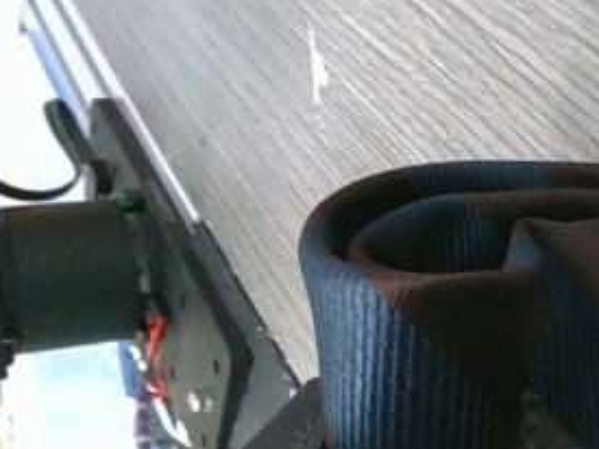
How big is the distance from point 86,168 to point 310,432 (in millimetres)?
379

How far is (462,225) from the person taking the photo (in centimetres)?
14.6

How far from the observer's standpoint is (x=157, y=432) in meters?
0.46

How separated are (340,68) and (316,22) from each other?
21mm

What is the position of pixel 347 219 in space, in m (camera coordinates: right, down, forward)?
(0.008, -0.001, 0.147)

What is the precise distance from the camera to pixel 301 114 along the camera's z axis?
29.7 cm

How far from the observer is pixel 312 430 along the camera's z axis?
0.381 ft

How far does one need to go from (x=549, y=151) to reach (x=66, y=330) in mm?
264

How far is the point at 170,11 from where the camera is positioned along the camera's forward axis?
401 mm

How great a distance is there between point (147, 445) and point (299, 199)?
0.22 m

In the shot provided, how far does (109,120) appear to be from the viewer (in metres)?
0.47

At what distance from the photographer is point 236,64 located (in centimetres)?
34.3

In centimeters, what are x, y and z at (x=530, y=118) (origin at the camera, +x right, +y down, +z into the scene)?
(4.9, -2.2, 19.5)

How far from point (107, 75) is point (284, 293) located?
0.22 m

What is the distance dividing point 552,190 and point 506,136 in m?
0.06

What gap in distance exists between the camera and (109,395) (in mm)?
541

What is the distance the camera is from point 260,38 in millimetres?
320

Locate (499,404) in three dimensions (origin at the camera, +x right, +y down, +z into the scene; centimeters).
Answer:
(2.4, 2.1, 10.9)
